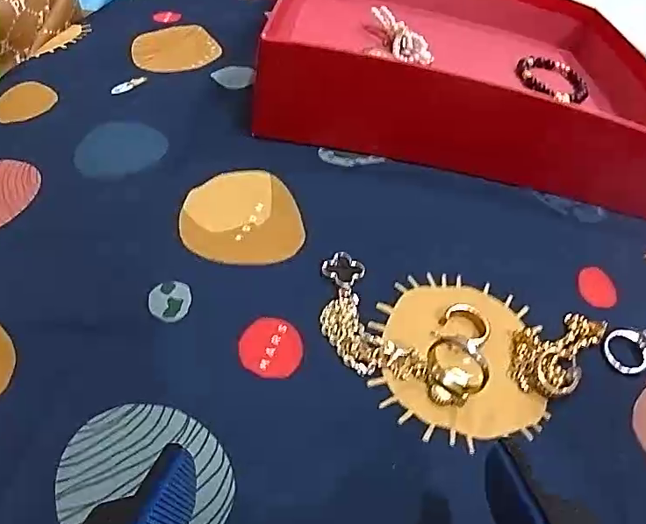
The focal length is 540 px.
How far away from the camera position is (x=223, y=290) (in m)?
0.173

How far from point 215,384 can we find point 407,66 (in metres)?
0.140

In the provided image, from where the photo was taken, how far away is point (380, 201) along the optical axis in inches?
8.50

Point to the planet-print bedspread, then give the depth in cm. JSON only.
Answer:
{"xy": [56, 280], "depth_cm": 16.4}

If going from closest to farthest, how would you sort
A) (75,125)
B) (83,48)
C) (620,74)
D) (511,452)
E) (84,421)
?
(511,452), (84,421), (75,125), (83,48), (620,74)

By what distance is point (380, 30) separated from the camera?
1.152 feet

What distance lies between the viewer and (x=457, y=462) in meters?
0.144

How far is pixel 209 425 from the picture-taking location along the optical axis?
0.140 meters

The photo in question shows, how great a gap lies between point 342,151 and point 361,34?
0.148 meters

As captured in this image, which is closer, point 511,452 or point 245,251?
point 511,452

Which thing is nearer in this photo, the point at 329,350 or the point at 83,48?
the point at 329,350

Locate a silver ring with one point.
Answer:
(628, 348)

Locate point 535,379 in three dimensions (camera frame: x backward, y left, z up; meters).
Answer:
(-0.165, -0.070, -0.038)

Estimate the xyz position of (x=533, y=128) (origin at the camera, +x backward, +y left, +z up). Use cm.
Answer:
(-21.6, -9.0, 5.9)

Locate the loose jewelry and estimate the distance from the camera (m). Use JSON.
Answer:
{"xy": [460, 350], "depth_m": 0.172}

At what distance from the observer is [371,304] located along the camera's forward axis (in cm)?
18.0

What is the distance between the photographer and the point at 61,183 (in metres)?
0.198

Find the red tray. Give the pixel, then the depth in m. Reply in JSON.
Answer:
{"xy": [477, 140], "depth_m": 0.225}

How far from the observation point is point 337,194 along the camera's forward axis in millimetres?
215

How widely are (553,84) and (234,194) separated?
26.0cm

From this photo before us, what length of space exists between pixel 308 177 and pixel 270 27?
0.223 feet

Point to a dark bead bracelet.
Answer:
(552, 76)
